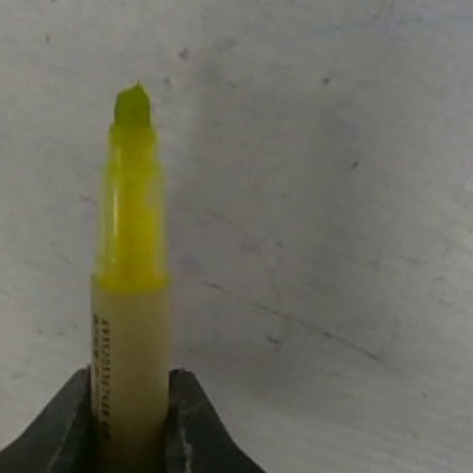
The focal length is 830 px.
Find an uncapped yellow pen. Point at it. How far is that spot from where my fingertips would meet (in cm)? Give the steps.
Where the fingertips would meet: pixel (134, 391), depth ≈ 14.9 cm
Uncapped yellow pen: pixel (131, 256), depth ≈ 10.9 cm
Ahead = object depth - fingertip depth = 10.9 - 14.9 = -4.0 cm
Right of the fingertips ≈ 0.1 cm
Down from the fingertips ≈ -2.2 cm
Total distance = √(ahead² + right² + down²) = √((-4.0)² + 0.1² + (-2.2)²) = 4.6 cm
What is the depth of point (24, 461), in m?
0.100
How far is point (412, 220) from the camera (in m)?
0.136
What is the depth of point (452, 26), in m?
0.121
